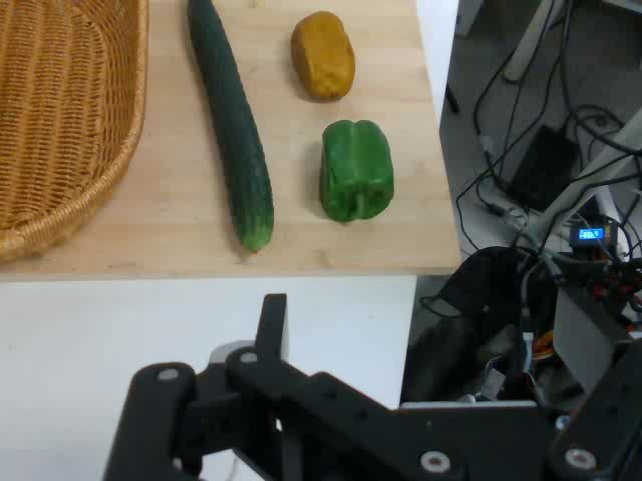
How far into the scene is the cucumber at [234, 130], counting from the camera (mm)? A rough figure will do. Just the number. 554
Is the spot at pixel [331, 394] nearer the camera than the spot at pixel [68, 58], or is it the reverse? spot at pixel [331, 394]
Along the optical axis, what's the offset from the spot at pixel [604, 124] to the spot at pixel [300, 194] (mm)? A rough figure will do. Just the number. -1163
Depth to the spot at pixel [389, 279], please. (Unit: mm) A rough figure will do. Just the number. 557
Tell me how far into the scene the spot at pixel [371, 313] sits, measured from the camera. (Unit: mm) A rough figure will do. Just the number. 539
